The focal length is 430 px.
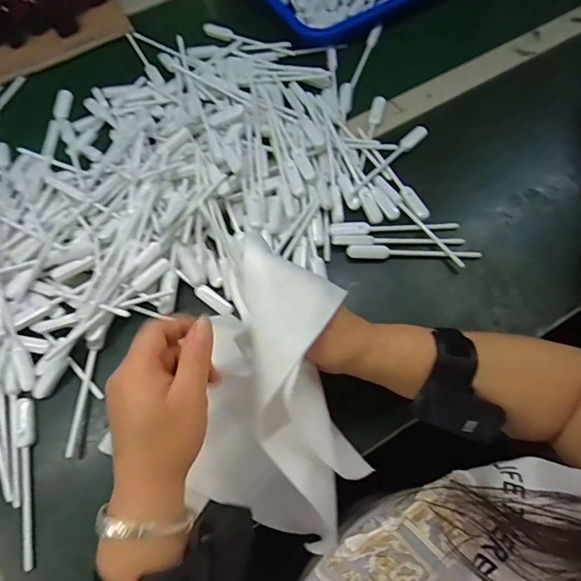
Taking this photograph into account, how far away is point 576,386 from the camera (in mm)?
366

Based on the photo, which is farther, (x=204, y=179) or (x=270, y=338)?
(x=204, y=179)

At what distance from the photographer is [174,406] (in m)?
0.264

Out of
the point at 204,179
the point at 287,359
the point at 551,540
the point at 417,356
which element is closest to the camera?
the point at 551,540

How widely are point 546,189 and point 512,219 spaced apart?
56 millimetres

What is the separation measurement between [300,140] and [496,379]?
12.99 inches

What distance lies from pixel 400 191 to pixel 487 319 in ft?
0.566

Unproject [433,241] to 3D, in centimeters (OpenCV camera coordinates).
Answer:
(15.6, -5.3, 47.5)

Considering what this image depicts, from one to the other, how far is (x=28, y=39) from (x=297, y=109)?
402 mm

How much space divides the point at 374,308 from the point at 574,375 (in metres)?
0.186

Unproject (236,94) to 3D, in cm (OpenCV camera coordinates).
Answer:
(-6.8, -24.7, 54.7)

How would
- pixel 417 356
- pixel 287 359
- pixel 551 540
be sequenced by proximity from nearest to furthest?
pixel 551 540 → pixel 287 359 → pixel 417 356

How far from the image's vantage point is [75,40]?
1.982ft

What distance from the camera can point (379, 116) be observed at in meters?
0.549

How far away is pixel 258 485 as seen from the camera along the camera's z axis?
0.388 meters

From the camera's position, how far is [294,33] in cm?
58.8

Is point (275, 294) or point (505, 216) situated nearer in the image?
point (275, 294)

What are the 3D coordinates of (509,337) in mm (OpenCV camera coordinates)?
(200, 44, 398)

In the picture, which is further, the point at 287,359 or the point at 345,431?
the point at 345,431

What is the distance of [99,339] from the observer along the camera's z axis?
0.426 m

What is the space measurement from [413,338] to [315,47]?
44.9 centimetres

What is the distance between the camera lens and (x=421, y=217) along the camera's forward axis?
487 millimetres

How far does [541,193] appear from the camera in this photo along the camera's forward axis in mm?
498
